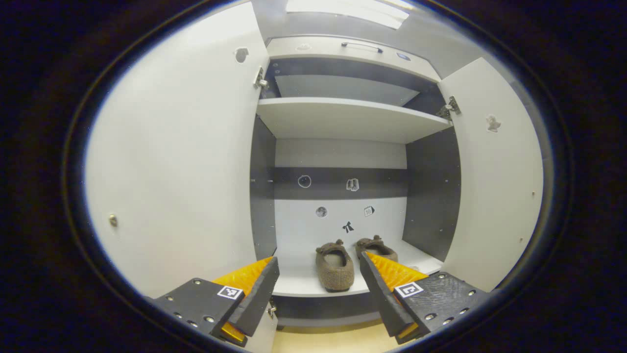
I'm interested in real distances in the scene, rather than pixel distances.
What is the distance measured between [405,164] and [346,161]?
0.236 m

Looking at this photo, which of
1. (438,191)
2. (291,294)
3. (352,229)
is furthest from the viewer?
(352,229)

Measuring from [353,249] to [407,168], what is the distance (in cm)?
40.1

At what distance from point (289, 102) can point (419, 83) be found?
350 millimetres

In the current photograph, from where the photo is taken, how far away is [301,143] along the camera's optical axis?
52.4cm

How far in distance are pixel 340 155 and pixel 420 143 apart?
29.9 centimetres

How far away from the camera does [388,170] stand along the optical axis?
0.519 metres

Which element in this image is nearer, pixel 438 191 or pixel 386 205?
pixel 438 191

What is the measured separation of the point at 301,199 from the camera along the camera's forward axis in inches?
20.41

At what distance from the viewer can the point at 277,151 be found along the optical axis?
524 millimetres

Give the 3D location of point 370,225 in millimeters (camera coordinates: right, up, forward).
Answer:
(197, -189, 506)

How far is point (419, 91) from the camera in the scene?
0.307 metres

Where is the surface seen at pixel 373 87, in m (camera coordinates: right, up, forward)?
(0.172, 0.299, 0.359)

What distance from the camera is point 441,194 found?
363 mm

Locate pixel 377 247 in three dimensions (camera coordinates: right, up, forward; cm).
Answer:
(18.7, -23.6, 39.9)

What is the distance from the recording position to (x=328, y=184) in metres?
0.519

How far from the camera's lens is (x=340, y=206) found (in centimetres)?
51.2

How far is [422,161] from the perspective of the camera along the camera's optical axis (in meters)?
0.447

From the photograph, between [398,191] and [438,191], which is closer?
[438,191]

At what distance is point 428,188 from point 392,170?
0.157 metres

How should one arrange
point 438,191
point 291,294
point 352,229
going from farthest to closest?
point 352,229
point 438,191
point 291,294

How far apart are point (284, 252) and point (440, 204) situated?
1.811 ft

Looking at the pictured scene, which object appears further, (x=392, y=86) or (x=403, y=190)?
(x=403, y=190)
